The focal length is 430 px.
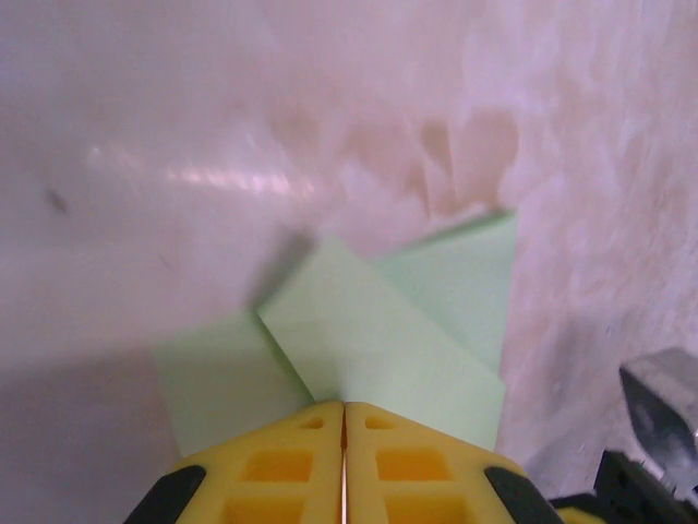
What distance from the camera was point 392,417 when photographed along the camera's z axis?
0.082 metres

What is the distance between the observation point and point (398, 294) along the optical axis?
0.330ft

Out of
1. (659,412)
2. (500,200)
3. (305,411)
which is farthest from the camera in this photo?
(659,412)

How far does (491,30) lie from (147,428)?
0.106 meters

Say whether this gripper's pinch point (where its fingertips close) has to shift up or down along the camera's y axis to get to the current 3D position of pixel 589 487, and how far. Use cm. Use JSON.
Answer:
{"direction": "down", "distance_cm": 11.1}

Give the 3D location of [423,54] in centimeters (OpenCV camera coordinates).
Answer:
(1.6, -4.2, 8.5)

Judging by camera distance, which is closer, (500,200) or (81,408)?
(81,408)

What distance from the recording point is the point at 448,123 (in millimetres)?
95

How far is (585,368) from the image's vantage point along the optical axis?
0.203 m

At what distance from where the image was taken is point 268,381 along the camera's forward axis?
8.3 centimetres

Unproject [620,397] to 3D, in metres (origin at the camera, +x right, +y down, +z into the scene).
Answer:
(0.172, 0.082, 0.262)

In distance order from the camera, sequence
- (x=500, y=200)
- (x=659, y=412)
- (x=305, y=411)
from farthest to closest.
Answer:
(x=659, y=412) > (x=500, y=200) > (x=305, y=411)

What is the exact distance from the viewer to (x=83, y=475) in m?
0.065

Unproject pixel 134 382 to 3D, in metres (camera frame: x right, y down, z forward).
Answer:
(-0.032, 0.018, 0.066)

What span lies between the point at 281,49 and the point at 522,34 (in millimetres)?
69

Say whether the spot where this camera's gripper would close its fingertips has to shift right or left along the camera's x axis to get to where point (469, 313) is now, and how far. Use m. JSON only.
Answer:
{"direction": "right", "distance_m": 0.036}

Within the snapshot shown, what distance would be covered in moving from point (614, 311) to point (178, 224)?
0.713 feet

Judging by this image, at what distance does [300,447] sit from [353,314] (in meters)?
0.031

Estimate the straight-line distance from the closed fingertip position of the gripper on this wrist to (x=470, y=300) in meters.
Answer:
0.051

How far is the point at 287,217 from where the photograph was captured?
0.076 m

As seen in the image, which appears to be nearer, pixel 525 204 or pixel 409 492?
pixel 409 492

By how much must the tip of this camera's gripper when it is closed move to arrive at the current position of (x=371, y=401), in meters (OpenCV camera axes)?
(0.006, -0.001, 0.011)

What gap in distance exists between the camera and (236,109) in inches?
2.55

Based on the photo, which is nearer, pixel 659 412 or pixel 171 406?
pixel 171 406

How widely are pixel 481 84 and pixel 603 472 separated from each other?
7.71 inches

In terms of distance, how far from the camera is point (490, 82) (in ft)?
0.330

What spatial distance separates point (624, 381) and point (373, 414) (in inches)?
5.40
